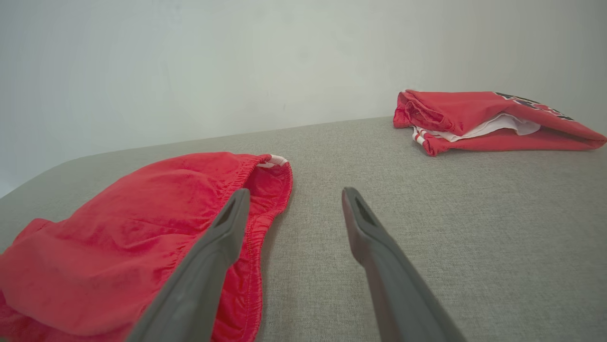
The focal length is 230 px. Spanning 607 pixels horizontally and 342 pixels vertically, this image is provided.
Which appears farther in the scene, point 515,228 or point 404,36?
point 404,36

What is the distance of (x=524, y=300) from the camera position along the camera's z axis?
137 mm

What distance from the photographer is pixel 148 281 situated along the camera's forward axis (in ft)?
0.52

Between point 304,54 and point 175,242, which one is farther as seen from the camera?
point 304,54

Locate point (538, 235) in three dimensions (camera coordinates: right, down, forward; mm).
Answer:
(179, 36, 171)

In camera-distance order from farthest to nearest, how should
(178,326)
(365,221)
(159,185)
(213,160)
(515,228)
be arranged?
(213,160) > (159,185) > (515,228) > (365,221) > (178,326)

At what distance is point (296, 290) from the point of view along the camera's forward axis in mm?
167

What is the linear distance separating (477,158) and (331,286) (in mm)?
222

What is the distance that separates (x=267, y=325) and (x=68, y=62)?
826 mm

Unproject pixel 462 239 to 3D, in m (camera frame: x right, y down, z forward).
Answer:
(0.123, 0.040, 0.178)

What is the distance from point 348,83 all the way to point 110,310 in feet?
1.82

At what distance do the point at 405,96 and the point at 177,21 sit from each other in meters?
0.51

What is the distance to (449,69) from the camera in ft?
1.63

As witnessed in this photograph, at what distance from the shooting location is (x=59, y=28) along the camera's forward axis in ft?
1.67

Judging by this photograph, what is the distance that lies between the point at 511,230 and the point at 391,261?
17.2 centimetres

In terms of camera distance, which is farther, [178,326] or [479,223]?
[479,223]

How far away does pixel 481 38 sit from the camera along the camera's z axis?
459 millimetres

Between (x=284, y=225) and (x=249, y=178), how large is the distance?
7.2 centimetres

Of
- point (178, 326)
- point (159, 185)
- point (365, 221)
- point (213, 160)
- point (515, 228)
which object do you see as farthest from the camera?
point (213, 160)

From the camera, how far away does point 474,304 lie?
0.465ft

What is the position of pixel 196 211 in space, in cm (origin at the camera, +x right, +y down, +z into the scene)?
(-10.1, 2.1, 21.1)

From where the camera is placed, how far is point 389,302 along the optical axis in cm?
6.3

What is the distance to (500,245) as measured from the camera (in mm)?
169
